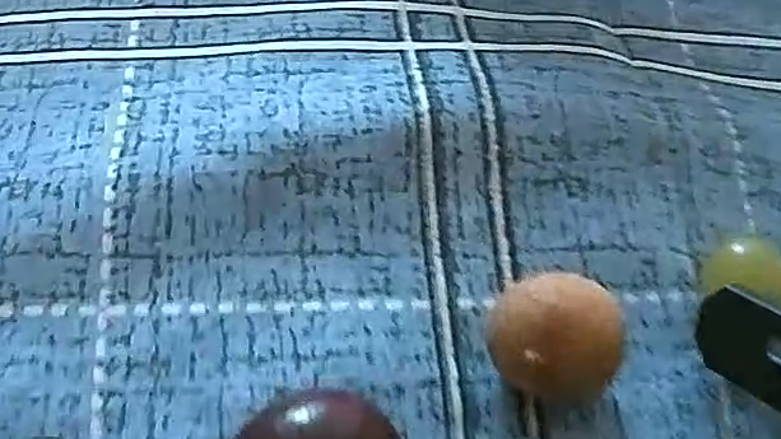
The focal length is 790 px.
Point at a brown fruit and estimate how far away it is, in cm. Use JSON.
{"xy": [553, 330], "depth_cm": 13.4}
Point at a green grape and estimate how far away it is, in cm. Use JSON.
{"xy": [744, 261], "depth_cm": 14.7}
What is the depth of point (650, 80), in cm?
18.9
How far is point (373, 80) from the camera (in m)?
0.180
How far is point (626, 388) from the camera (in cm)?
14.7
